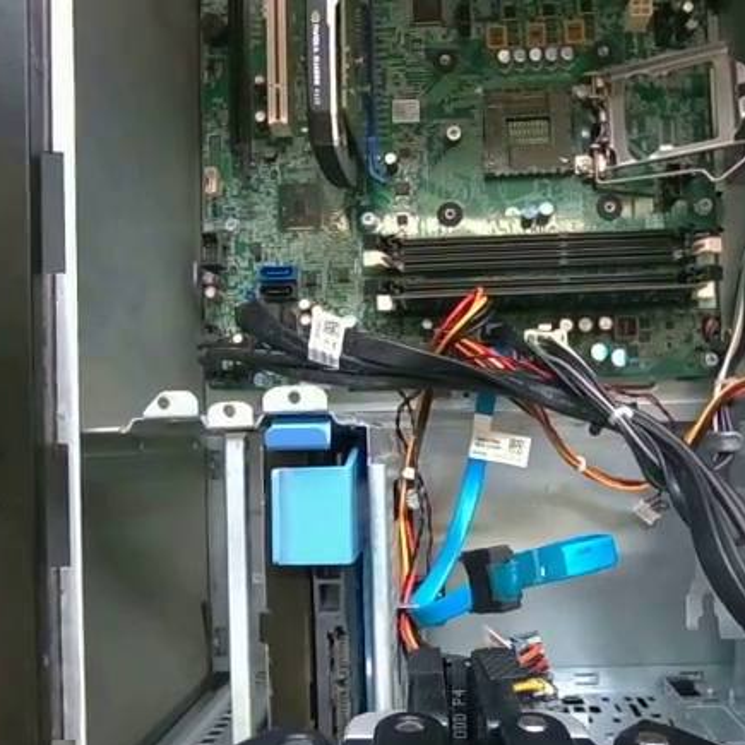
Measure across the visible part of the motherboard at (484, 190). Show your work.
True size ≈ 24.1 cm
Opposite edges: (204, 190), (715, 190)
Apparent size = 715 − 204 = 511 px
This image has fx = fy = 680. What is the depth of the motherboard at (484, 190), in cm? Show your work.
Distance = focal length × true size ÷ apparent size = 680 × 24.1 ÷ 511 = 32.1 cm
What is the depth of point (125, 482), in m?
0.253
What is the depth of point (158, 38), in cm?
27.9
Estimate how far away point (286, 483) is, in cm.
18.2
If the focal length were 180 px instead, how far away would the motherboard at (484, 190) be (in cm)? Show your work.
Distance = focal length × true size ÷ apparent size = 180 × 24.1 ÷ 511 = 8.5 cm
